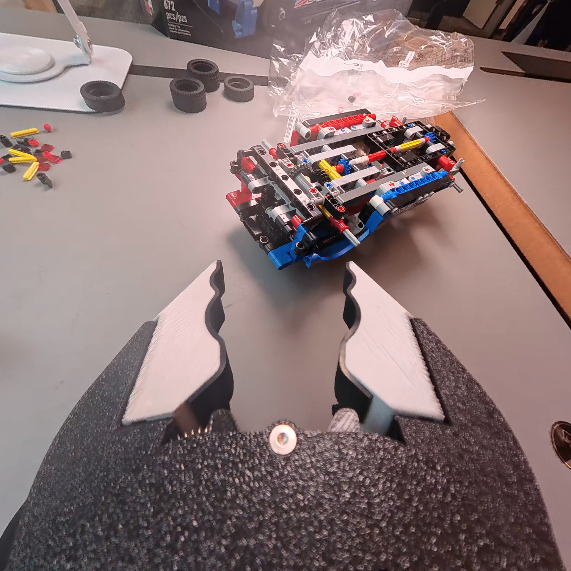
Query: Depth to the point at [347, 216], please.
Result: It's roughly 20.2 centimetres from the lens.
Query: Has the point at [22, 219] got more than 9.3 centimetres of space between it and the camera? (Y/N)
Result: Y
Query: What is the distance between the camera and the point at [133, 554]?
Result: It's about 3.8 centimetres away.
